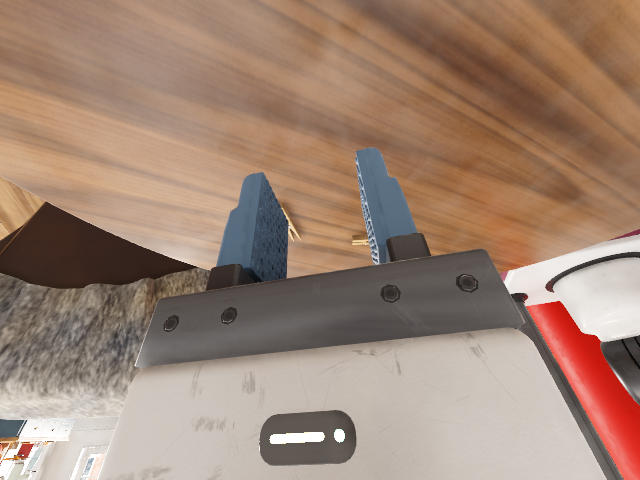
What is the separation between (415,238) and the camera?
76 millimetres

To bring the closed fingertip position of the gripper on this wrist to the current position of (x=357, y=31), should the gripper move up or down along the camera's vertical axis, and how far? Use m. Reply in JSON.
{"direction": "up", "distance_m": 0.133}

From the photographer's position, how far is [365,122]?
0.815 ft

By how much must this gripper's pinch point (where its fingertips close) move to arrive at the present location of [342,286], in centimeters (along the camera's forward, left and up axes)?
(-6.3, -0.7, -3.7)

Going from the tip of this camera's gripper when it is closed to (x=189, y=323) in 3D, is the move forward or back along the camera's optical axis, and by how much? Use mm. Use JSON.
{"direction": "back", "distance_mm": 59}

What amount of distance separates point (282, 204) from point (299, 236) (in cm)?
6.4

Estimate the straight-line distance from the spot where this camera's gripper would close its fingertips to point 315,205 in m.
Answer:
0.208

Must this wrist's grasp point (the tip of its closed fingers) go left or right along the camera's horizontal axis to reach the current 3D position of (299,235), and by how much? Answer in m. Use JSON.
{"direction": "left", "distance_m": 0.029}

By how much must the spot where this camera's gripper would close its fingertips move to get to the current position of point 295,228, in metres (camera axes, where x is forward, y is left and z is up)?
(0.232, 0.034, -0.009)

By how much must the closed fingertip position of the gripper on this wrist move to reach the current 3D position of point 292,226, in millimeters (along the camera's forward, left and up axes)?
(224, 37, -6)

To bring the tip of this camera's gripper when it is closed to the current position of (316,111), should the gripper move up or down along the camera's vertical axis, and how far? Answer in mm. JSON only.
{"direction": "up", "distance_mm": 96}

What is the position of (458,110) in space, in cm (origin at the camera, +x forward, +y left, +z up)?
(24.3, -13.4, 12.5)

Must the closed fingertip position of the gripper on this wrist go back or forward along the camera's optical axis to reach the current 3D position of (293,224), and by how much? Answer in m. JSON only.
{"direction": "forward", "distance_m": 0.226}

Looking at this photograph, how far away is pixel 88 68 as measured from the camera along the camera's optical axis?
0.202m

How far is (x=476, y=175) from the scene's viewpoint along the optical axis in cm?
30.8

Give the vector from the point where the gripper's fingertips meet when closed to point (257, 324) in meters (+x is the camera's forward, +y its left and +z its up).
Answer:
(-0.064, 0.015, -0.047)

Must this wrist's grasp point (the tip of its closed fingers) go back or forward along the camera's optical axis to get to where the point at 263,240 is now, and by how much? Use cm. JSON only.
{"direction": "back", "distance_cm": 2.6}

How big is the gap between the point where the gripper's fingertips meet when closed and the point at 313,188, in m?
0.188
